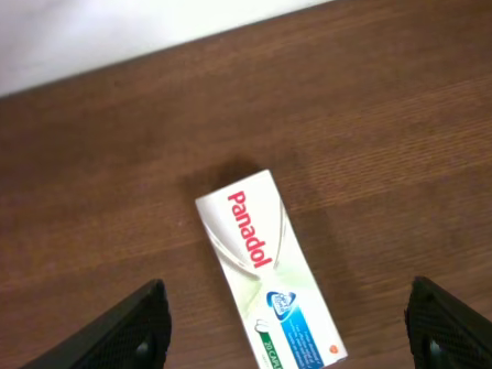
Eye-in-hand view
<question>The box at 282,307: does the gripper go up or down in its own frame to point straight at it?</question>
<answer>Move down.</answer>
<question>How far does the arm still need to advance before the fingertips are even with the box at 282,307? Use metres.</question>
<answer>Close to 0.08 metres.</answer>
